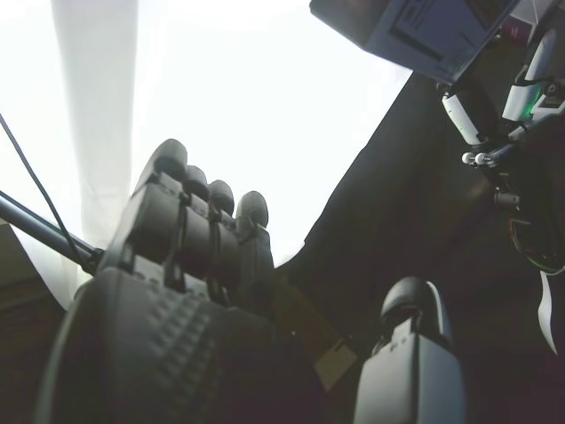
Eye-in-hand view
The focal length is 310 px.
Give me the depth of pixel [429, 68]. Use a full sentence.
From the lens, pixel [429, 68] is about 162 mm away.
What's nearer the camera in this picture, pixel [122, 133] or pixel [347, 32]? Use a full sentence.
Of pixel [122, 133] and pixel [347, 32], the camera is closer to pixel [347, 32].
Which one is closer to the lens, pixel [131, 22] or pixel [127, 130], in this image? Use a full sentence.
Of pixel [127, 130] and pixel [131, 22], the one nearer the lens is pixel [131, 22].
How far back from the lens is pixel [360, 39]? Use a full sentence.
The camera depth at pixel [360, 39] is 109 mm.
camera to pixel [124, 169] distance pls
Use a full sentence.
The depth of pixel [124, 169] is 256 mm.
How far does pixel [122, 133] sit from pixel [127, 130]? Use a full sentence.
The distance of pixel [127, 130] from pixel [122, 133] is about 5 mm.
